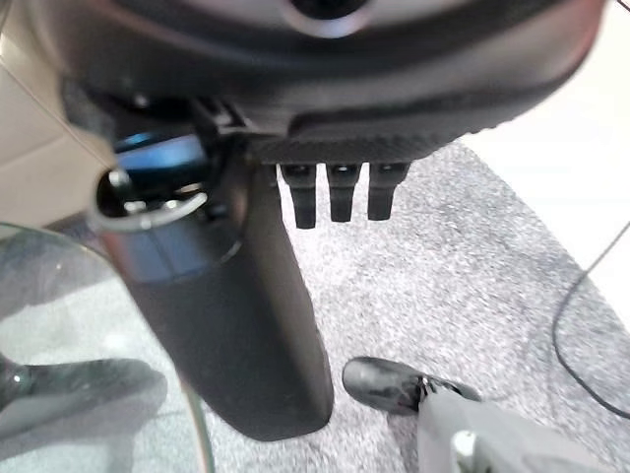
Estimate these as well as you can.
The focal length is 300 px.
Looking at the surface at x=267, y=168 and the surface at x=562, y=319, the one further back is the surface at x=562, y=319.
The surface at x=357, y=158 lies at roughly 8 cm from the camera.
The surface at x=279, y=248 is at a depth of 8 cm.
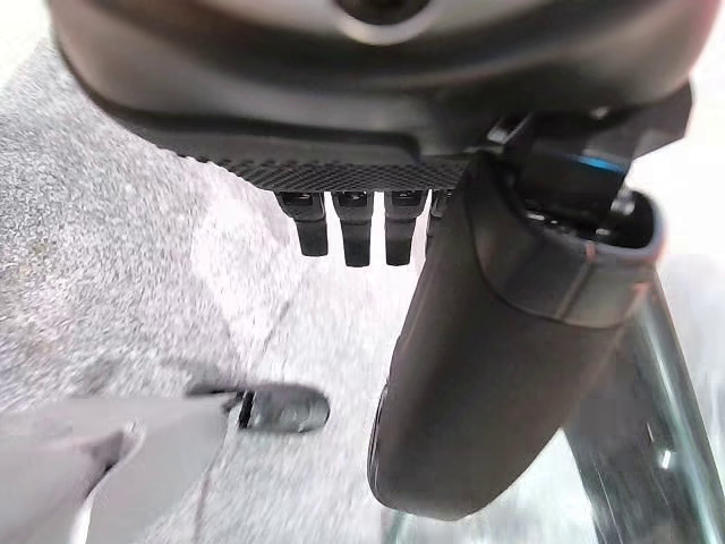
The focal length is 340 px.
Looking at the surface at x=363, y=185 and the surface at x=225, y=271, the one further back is the surface at x=225, y=271.
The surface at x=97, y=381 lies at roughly 41 cm from the camera.
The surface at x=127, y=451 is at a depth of 20 cm.
